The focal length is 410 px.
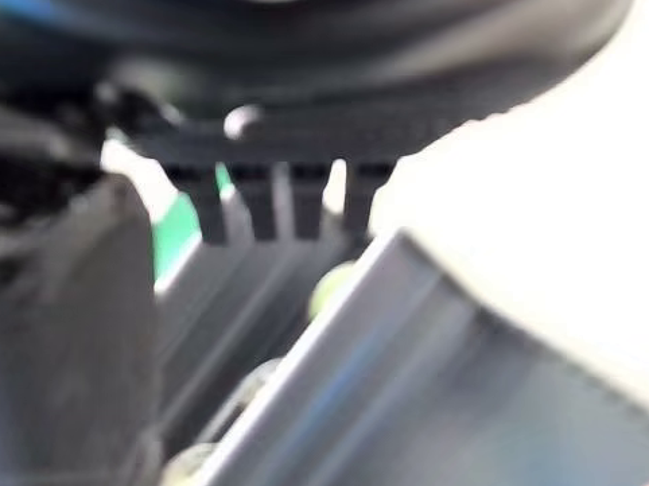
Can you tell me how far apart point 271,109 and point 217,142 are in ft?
0.038

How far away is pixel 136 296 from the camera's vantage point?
0.068 m

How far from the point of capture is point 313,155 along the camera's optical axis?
0.071 meters

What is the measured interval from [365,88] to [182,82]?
0.082 ft

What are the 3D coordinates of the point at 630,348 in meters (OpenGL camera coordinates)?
(0.203, -0.070, -0.280)

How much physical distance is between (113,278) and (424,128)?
0.178ft

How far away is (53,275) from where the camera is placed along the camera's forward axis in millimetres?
52

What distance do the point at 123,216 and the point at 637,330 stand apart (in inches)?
13.01

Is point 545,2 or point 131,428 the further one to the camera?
point 131,428

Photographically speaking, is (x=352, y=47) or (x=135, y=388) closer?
(x=352, y=47)

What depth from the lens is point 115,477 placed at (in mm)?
73

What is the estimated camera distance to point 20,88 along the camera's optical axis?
52 mm

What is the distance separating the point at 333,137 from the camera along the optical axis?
0.067m

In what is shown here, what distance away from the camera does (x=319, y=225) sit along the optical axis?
110 mm

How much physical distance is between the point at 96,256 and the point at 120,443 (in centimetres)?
3.8

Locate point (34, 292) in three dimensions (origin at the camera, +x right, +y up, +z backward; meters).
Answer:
(-0.037, -0.006, -0.050)

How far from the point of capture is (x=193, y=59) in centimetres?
5.1

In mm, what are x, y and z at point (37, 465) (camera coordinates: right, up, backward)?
(-44, -34, -60)

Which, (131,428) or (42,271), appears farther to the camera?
(131,428)

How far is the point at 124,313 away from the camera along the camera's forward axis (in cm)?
6.6
